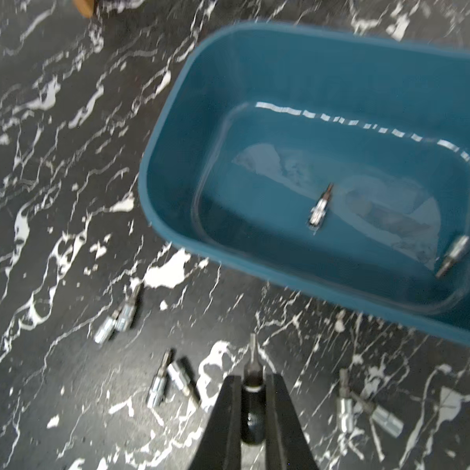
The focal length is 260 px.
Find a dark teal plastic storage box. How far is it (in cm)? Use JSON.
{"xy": [446, 141], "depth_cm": 21.2}
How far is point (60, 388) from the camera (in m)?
0.20
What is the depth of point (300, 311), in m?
0.20
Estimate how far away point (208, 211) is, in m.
0.22
